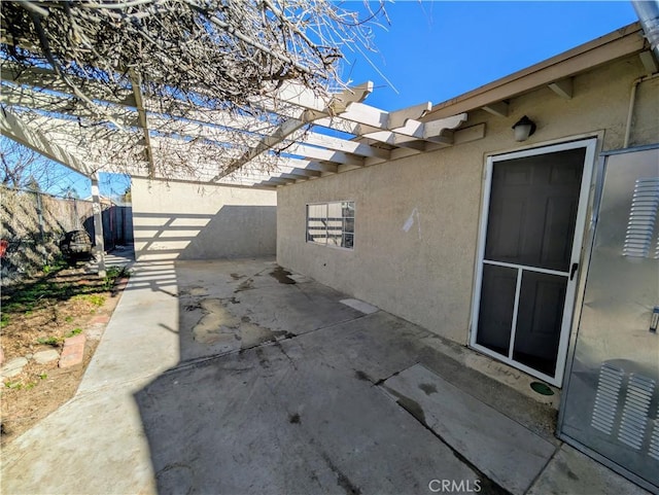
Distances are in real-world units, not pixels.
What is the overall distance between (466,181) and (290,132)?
2.34 metres

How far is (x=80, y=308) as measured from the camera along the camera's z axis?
439 cm

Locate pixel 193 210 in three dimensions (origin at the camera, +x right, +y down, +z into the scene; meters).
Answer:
(-5.24, -1.43, 9.66)

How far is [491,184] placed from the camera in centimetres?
309

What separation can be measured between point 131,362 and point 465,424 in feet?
11.6

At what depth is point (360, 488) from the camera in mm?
1600

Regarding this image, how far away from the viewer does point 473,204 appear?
3.25 meters

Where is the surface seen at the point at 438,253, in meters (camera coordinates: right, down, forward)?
(1.61, 0.09, 3.72)

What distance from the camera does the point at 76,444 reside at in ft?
6.11

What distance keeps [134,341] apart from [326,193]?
476cm

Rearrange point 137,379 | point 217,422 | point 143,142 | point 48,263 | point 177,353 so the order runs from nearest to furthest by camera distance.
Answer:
point 217,422 < point 137,379 < point 177,353 < point 143,142 < point 48,263

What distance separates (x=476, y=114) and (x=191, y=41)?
3183 millimetres

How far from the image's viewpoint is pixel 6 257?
16.7ft

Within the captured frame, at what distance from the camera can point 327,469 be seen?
67.7 inches

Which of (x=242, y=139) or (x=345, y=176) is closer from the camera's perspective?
(x=242, y=139)

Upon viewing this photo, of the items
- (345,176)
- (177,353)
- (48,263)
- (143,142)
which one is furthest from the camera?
(48,263)

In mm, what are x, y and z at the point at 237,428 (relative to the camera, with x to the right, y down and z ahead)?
(-748, 1470, 2039)

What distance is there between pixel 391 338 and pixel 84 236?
9.47 m

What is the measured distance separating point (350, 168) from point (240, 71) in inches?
153

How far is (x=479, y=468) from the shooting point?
5.71 ft

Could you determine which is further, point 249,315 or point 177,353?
point 249,315

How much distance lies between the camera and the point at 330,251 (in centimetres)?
642

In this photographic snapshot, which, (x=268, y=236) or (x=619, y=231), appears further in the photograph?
(x=268, y=236)
